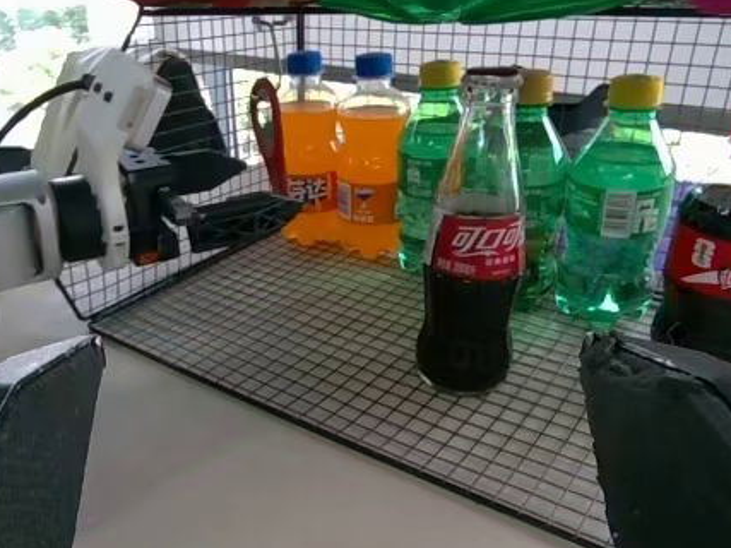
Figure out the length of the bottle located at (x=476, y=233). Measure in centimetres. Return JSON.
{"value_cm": 17.0}

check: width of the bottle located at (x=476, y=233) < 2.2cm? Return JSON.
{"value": false}

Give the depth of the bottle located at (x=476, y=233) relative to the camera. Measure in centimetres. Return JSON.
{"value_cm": 34.4}

